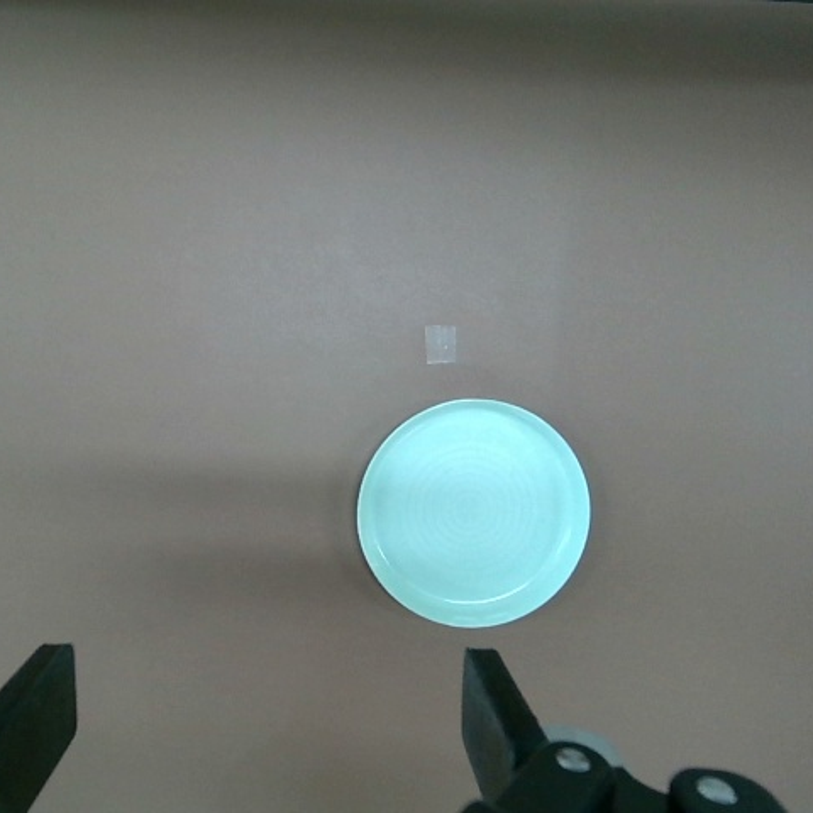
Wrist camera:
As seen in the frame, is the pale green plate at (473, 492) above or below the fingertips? In the frame, the pale green plate at (473, 492) is above the fingertips.
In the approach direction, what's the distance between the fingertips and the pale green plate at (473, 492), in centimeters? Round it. 37 centimeters ahead.
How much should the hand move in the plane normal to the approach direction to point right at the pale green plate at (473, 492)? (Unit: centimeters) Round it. Shift 14 centimeters to the right and 3 centimeters down.
